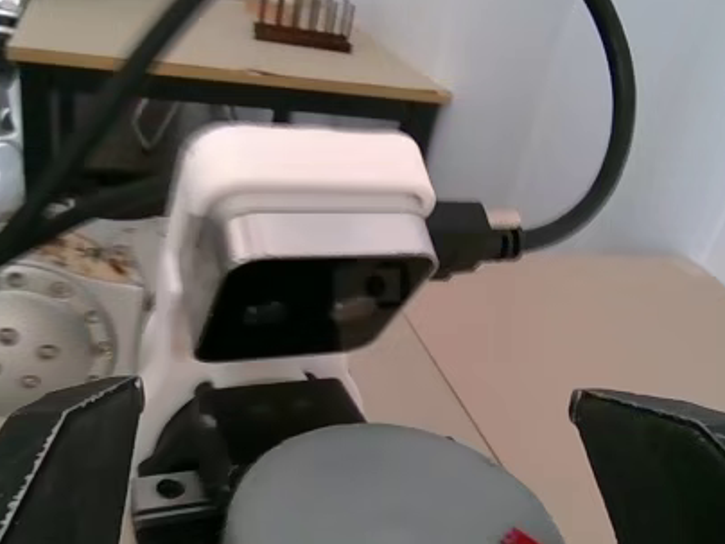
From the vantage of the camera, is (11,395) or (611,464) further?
(11,395)

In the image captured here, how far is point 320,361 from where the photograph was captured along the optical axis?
16.8 centimetres

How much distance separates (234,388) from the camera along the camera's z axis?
0.159 meters

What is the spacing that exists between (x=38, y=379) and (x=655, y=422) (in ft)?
0.595

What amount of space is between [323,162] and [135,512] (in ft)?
0.246

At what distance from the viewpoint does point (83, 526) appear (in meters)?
0.073

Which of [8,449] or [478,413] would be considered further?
[478,413]

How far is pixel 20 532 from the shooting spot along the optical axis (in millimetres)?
59

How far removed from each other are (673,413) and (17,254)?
144 millimetres

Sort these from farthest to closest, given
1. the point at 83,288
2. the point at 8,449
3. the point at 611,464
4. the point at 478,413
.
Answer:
the point at 478,413 > the point at 83,288 > the point at 611,464 > the point at 8,449

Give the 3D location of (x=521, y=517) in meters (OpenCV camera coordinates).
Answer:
(0.024, 0.037, 0.106)

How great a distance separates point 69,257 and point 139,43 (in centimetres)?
9.5

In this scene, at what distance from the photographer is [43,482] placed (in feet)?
0.213

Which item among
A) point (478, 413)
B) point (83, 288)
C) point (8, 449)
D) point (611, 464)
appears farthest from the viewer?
point (478, 413)

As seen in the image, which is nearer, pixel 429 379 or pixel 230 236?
pixel 230 236

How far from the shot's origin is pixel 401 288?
0.443 ft

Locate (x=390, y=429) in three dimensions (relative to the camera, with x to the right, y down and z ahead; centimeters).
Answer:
(0.5, 2.9, 12.7)

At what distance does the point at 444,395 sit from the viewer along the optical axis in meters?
0.531

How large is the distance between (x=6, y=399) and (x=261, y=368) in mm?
100

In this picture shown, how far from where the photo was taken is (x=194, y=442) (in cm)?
14.7

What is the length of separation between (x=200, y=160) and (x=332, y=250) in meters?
0.028

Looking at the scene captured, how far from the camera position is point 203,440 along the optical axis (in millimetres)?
146

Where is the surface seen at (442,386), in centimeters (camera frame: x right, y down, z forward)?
(6.0, 8.8, 54.1)
